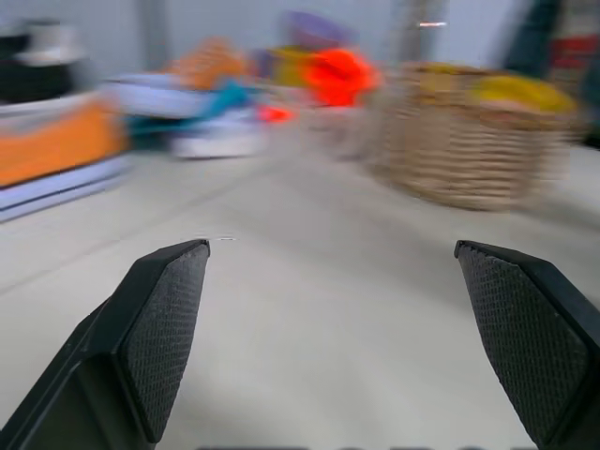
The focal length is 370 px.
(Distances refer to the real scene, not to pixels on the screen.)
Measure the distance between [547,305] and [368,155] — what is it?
1.289ft

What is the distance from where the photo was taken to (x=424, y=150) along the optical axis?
35.0cm

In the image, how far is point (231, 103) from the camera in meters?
0.403

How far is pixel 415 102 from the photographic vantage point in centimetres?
34.0

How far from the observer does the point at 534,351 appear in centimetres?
7.0

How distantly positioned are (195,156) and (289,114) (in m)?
0.220

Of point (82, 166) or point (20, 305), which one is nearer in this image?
point (20, 305)

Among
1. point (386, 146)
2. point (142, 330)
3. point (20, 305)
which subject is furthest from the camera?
point (386, 146)

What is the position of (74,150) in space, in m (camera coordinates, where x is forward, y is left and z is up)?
(0.307, 0.190, 0.065)

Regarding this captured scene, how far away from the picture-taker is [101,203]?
1.009 feet

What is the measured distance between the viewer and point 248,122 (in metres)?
0.411

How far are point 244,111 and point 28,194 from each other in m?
0.224

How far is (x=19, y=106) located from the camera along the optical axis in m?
0.299

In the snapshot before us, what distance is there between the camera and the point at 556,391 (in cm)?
6.4

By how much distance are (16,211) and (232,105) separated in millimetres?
227

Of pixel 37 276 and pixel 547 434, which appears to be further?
pixel 37 276

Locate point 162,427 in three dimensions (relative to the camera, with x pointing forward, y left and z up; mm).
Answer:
(71, 27, -39)

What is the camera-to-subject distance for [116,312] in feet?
0.206

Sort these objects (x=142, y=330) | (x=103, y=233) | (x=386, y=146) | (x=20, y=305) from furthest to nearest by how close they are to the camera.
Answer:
(x=386, y=146) > (x=103, y=233) > (x=20, y=305) > (x=142, y=330)

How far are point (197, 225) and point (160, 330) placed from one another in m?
0.227

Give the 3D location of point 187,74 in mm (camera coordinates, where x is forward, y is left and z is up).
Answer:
(374, 116, 157)

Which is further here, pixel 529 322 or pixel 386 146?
pixel 386 146
